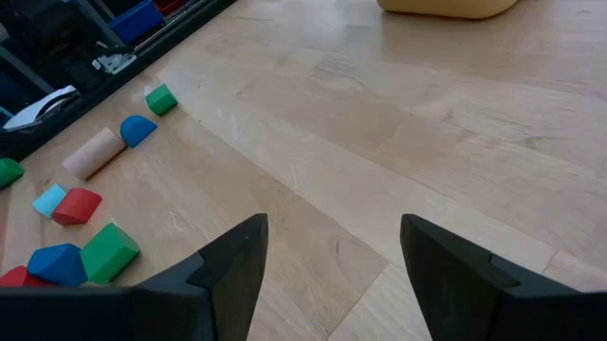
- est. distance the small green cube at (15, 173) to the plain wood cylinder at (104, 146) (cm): 20.6
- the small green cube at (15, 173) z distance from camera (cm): 43.2
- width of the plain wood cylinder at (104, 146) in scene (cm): 2.9
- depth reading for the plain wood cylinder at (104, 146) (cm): 34.3
